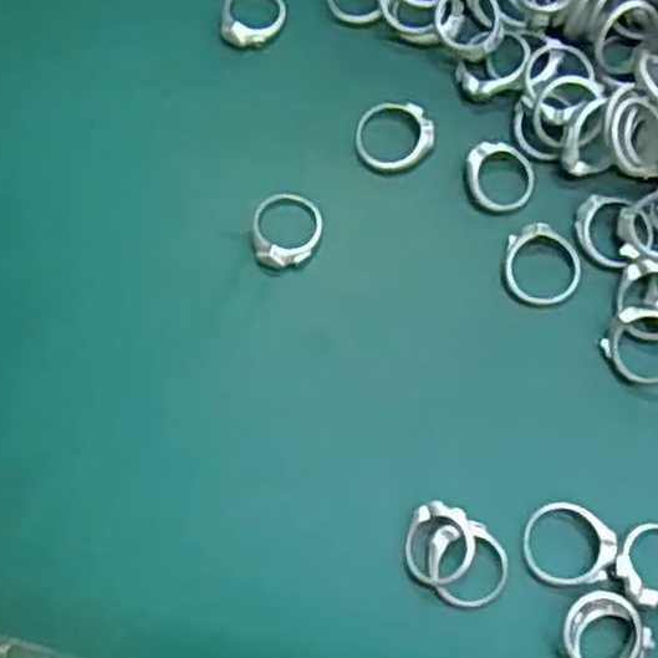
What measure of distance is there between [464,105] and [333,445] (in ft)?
0.356

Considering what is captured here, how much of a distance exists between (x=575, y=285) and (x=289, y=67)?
0.105m

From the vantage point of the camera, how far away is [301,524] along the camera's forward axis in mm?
251

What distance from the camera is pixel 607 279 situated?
26.9 centimetres

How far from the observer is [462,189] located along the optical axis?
27.7 centimetres

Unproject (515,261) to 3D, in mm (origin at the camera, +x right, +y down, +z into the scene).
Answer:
(52, -19, 269)

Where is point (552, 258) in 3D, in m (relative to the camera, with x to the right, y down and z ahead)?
(0.062, -0.020, 0.270)

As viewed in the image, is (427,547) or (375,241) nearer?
(427,547)

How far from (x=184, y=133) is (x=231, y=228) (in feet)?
0.105

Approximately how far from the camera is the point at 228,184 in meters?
0.275

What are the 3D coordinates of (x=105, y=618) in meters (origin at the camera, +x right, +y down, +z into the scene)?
(-0.057, 0.074, 0.242)

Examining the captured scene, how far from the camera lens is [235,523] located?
9.87 inches

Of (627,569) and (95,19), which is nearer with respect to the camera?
(627,569)

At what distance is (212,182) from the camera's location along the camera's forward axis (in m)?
0.275

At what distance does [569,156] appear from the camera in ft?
0.894

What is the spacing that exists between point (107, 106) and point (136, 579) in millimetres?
135

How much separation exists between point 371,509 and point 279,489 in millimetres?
25

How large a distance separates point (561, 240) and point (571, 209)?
0.011m

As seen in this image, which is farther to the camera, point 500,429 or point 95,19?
point 95,19

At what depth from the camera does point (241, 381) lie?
26.1 cm

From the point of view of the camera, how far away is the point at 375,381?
0.853 ft
